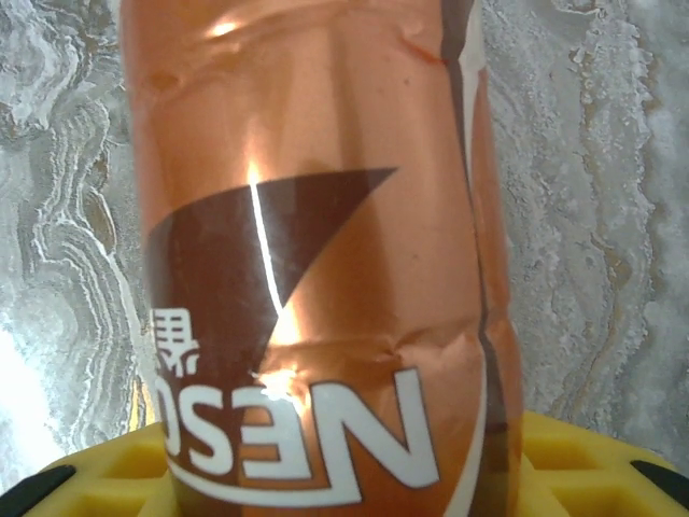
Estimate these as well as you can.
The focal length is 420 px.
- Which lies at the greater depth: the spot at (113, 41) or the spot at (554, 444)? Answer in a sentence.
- Of the two, the spot at (113, 41) and the spot at (554, 444), the farther is the spot at (113, 41).
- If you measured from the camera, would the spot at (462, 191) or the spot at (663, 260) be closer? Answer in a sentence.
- Between the spot at (462, 191) and the spot at (663, 260), the lens is nearest to the spot at (462, 191).
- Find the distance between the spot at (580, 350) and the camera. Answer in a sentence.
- The z-distance from the camera to the spot at (580, 350) is 10.6 cm.
